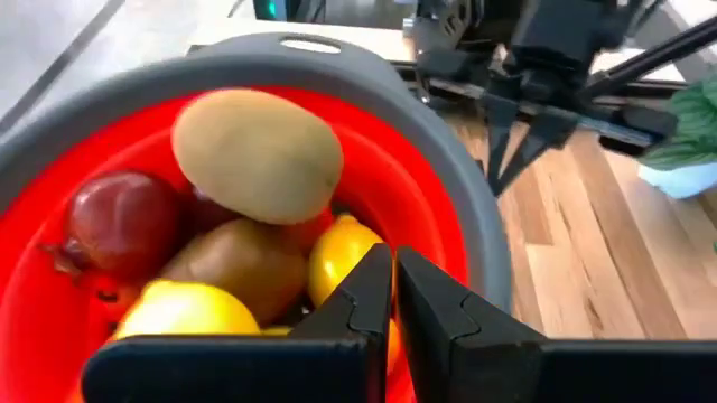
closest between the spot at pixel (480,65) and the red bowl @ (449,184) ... The red bowl @ (449,184).
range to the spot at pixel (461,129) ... 470 mm.
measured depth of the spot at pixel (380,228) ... 193 mm.
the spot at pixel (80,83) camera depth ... 1780 mm.
